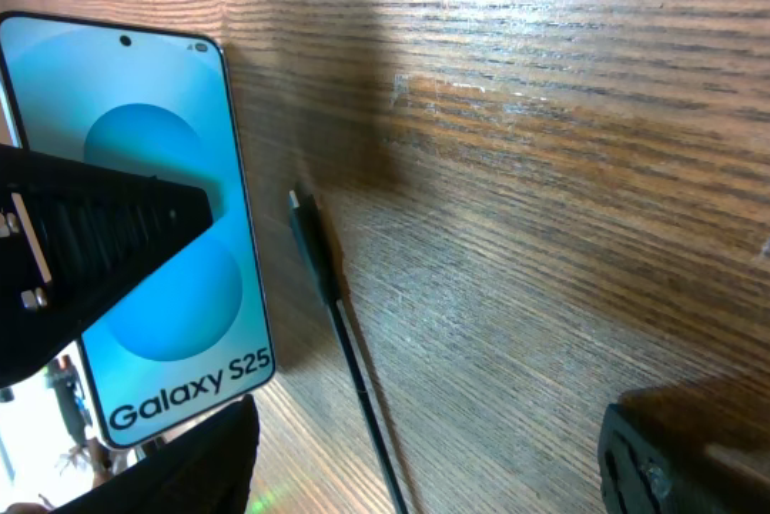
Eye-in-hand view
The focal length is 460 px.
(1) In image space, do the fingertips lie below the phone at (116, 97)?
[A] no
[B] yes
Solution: [B]
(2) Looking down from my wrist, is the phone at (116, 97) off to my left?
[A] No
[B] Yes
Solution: [B]
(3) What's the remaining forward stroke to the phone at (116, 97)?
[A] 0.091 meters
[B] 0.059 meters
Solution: [A]
